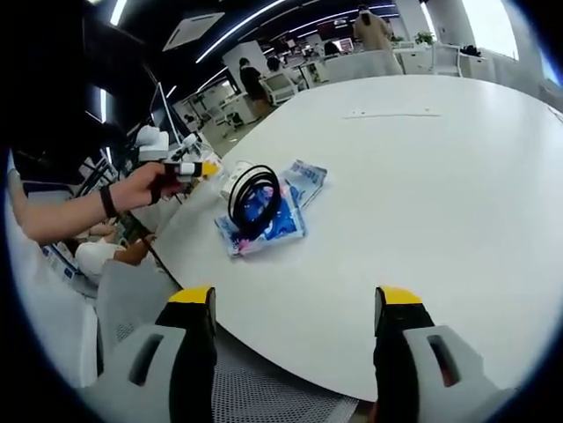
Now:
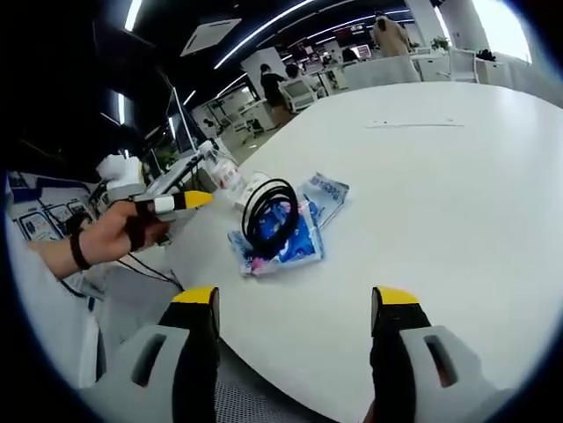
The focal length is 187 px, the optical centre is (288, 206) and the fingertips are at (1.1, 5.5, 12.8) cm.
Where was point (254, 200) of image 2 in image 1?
[239, 186]
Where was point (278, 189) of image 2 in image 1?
[261, 175]
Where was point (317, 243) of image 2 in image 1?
[298, 222]
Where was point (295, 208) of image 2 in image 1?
[278, 192]
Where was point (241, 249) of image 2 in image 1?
[228, 233]
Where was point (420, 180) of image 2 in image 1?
[396, 164]
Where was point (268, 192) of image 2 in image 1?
[252, 178]
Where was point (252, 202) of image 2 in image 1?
[237, 188]
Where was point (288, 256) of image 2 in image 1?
[272, 234]
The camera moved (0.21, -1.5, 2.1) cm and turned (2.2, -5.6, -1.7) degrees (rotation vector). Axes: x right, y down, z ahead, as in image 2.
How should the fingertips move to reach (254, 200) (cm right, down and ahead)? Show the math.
Match in image 1: (239, 186)
Lens distortion: small
Corrected for the turn = (239, 186) rotated by (-2.2, 5.6, 1.7) degrees = (259, 192)
Parallax in y = 192 - 200 = -8 px, too small to triangulate
Depth ~ 34.4 cm
Right of the camera ~ -6.4 cm
Down from the camera ~ -1.2 cm
From the fingertips = (right, down, depth) - fingertips = (-6.4, -1.2, 34.4) - (1.1, 5.5, 12.8) = (-7.5, -6.7, 21.6) cm
Between the fingers? no
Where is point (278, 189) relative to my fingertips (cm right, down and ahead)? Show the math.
Match in image 1: (261, 175)
Lens distortion: small
Corrected for the turn = (261, 175) rotated by (-2.2, 5.6, 1.7) degrees = (280, 182)
Parallax in y = 182 - 189 = -7 px, too small to triangulate
Depth ~ 29.7 cm
Right of the camera = (x - centre x) * depth / focal length = (278 - 288) * 29.7 / 187 = -1.6 cm
Down from the camera = (y - centre y) * depth / focal length = (189 - 206) * 29.7 / 187 = -2.7 cm
From the fingertips = (right, down, depth) - fingertips = (-1.6, -2.7, 29.7) - (1.1, 5.5, 12.8) = (-2.7, -8.2, 16.9) cm
Between the fingers? no
